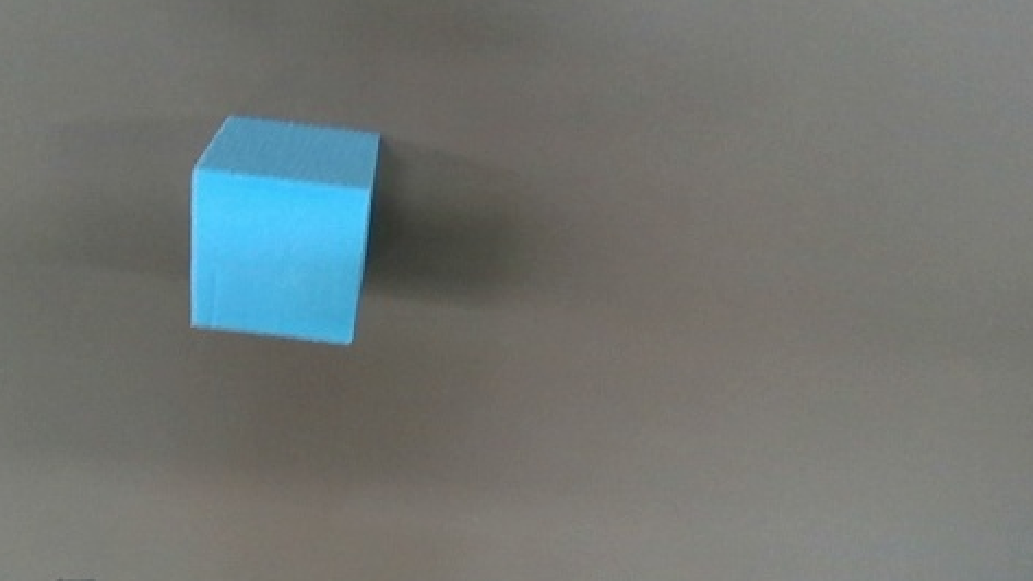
object width the blue block ... 5.5 centimeters
the blue block depth estimate ... 26.2 centimeters
